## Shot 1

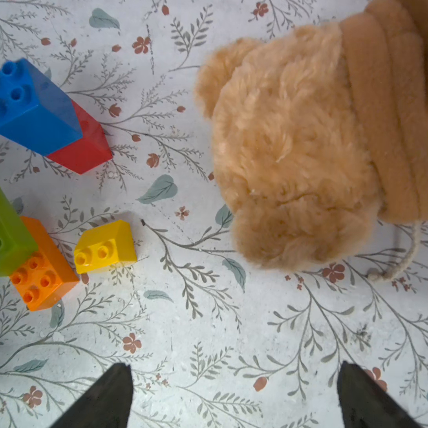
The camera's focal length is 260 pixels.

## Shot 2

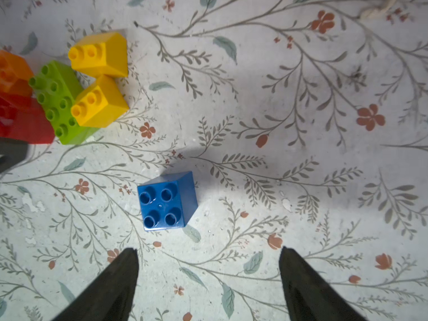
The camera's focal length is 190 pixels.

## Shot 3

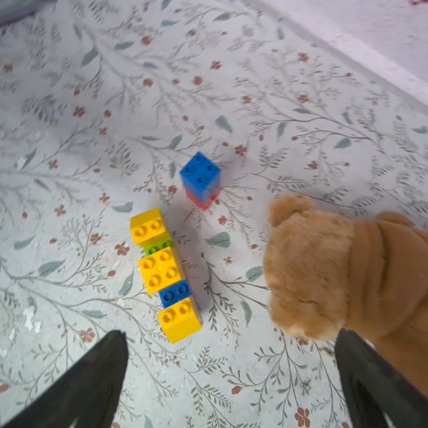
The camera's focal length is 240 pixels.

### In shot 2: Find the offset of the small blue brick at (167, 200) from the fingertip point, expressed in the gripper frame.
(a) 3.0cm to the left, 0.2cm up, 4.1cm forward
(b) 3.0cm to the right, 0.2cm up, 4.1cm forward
a

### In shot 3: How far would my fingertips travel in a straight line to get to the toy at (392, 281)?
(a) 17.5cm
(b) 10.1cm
a

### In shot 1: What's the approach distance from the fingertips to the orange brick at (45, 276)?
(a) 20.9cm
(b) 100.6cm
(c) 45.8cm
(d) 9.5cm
d

